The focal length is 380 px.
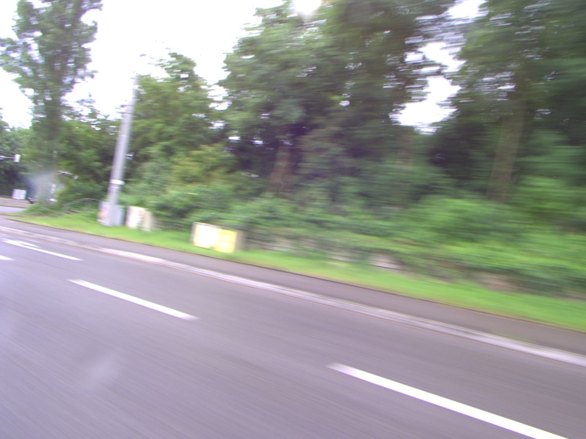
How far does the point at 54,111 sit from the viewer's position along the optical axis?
2643 cm

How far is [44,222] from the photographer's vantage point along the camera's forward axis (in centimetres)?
2256

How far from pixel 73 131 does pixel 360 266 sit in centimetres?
2746

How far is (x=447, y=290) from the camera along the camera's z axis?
9.90 metres

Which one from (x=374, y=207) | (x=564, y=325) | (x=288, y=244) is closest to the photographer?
(x=564, y=325)

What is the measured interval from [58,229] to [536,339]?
828 inches

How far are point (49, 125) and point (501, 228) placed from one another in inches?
1091

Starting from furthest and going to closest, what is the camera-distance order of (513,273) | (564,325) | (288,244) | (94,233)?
1. (94,233)
2. (288,244)
3. (513,273)
4. (564,325)

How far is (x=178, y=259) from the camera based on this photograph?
12536 mm

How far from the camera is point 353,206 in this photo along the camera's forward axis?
15478 millimetres

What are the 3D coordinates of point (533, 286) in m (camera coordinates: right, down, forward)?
(6.44, 1.72, 9.78)

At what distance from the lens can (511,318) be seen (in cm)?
831

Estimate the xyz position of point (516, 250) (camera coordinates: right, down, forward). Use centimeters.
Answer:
(650, 86, 1068)

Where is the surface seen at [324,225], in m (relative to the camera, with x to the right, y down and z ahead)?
(1.19, 0.22, 14.25)

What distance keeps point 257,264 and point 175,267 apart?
2.80 meters

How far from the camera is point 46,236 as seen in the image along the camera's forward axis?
16.0 meters

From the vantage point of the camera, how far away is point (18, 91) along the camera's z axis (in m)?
24.4

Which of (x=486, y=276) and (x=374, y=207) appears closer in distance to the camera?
(x=486, y=276)

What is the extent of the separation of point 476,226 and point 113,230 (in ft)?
57.2

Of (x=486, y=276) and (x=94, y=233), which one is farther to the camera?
(x=94, y=233)

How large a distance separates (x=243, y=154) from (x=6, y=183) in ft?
189

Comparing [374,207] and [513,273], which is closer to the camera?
[513,273]

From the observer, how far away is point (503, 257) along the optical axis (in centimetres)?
1019
